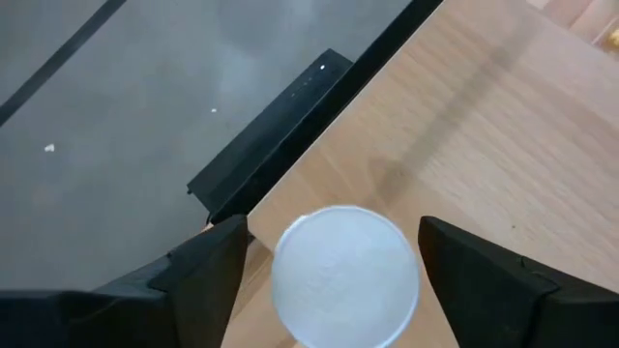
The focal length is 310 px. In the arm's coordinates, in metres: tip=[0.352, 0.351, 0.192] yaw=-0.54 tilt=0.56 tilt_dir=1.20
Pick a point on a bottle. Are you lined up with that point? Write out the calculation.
Bottle: at (345, 276)
Going straight down, the gripper lands at: (340, 231)
Offset right in the picture ≈ 0.001 m
Offset up in the picture ≈ -0.013 m
Picture right, in the arm's axes = (cos(yaw), sin(yaw)) = (cos(-0.54), sin(-0.54)) = (0.858, -0.514)
Picture up, in the arm's axes = (-sin(yaw), cos(yaw)) = (0.514, 0.858)
Move = offset right × picture right + offset up × picture up = 0.001 × (0.858, -0.514) + (-0.013) × (0.514, 0.858) = (-0.006, -0.012) m
Goal = tip + move = (0.352, 0.351) + (-0.006, -0.012) = (0.346, 0.339) m
Distance to move = √((-0.006)² + (-0.012)²) = 0.013 m
Lined up (within 0.02 m)? 0.013 < 0.02, so yes
